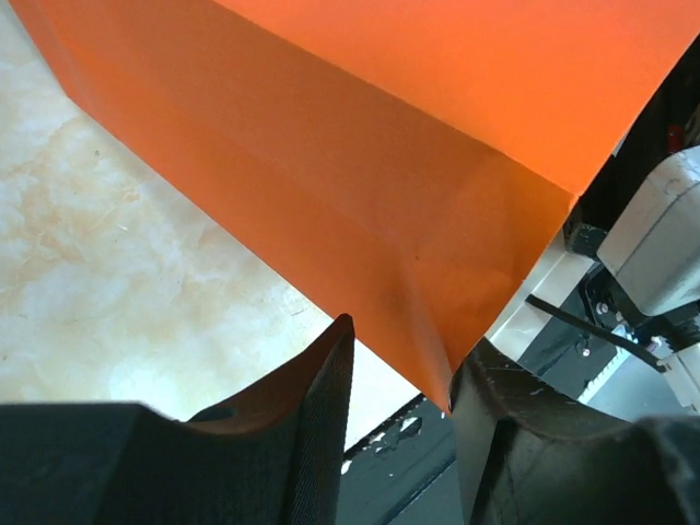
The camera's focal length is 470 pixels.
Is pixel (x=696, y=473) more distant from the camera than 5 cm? Nope
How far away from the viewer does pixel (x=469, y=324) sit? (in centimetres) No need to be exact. 11
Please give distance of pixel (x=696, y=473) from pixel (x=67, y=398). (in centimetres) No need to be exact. 30
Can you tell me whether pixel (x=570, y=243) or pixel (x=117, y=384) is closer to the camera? pixel (x=570, y=243)
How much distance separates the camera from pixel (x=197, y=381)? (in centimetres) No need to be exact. 30
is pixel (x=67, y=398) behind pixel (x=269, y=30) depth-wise Yep
